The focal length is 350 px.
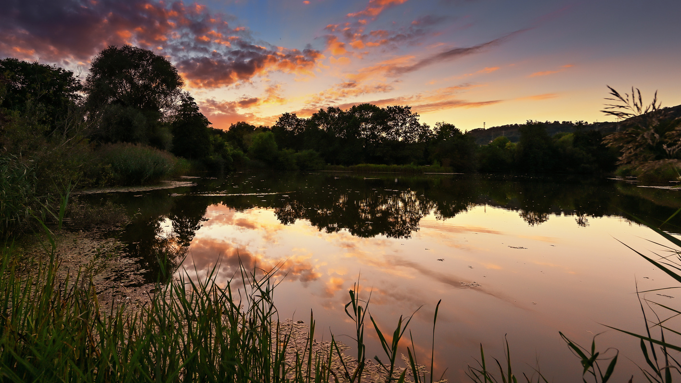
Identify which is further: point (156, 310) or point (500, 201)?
point (500, 201)

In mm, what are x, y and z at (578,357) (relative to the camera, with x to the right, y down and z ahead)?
(1750, 1228, 2961)

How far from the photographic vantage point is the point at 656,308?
3.84 m

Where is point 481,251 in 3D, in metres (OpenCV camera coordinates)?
(2.06, 0.88, 5.66)

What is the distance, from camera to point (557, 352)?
9.54ft

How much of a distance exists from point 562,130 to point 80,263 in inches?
2583

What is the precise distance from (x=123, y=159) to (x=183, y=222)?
7.89 meters

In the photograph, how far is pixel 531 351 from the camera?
2880 millimetres

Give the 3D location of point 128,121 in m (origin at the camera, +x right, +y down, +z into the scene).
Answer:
(-13.38, -4.44, 20.20)

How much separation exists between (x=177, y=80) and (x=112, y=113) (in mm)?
7438

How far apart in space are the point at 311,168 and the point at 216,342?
39295 mm

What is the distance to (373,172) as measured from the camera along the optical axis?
3489 centimetres

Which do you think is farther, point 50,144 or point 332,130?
point 332,130

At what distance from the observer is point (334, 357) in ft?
8.96

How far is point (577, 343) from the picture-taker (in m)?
3.09

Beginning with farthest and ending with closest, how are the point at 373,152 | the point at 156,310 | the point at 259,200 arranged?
the point at 373,152 → the point at 259,200 → the point at 156,310

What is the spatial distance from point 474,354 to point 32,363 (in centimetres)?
270

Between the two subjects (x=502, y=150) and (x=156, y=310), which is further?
(x=502, y=150)

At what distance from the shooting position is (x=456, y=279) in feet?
14.2

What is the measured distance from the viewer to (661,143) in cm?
283

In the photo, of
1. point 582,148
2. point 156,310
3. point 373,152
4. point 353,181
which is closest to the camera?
point 156,310

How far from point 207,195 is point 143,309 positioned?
36.0 feet

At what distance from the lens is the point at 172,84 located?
25.0 m
